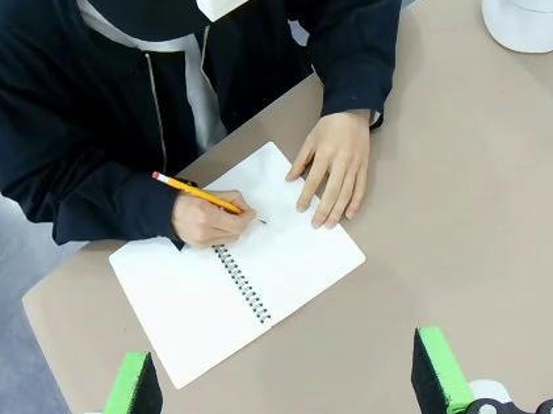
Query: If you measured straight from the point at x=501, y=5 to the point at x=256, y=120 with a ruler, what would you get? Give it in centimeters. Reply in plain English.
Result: In the real scene, the point at x=501, y=5 and the point at x=256, y=120 are separated by 38.4 centimeters, point to point.
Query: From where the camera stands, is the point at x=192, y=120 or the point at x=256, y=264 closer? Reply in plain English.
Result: Checking the point at x=192, y=120 against the point at x=256, y=264, the one with less depth is the point at x=256, y=264.
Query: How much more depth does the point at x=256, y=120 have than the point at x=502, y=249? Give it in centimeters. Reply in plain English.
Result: In this image, the point at x=256, y=120 is behind the point at x=502, y=249 by roughly 13.0 centimeters.
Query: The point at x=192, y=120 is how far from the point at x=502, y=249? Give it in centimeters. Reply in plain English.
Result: As the crow flies, the point at x=502, y=249 to the point at x=192, y=120 is 45.2 centimeters.
